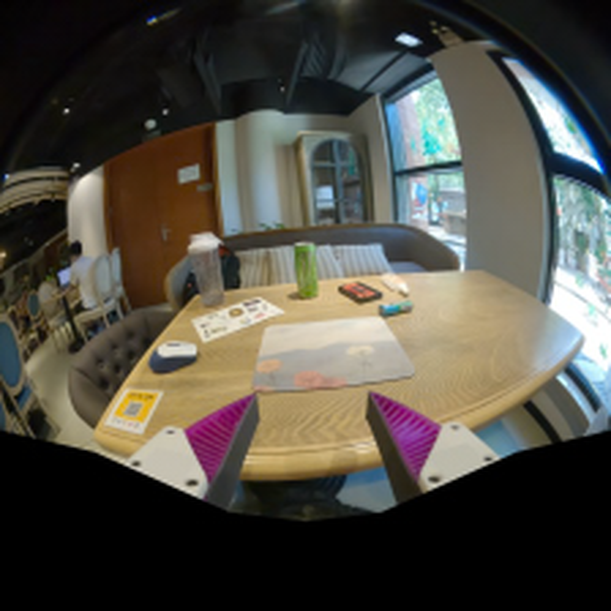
how far away is the printed sheet @ (235, 317) from the camera in this shot
Maybe 593 millimetres.
how far away is the green cup @ (306, 268) from the camera in this shot
Maybe 638 millimetres.
how far away is the spot at pixel (255, 364) from the camera in this shot
Maybe 405 millimetres.
how far away is the spot at pixel (301, 323) from the camera in this shot
Maybe 535 millimetres.
how far away is the spot at pixel (375, 334) from the camera in this shot
Maybe 458 millimetres.
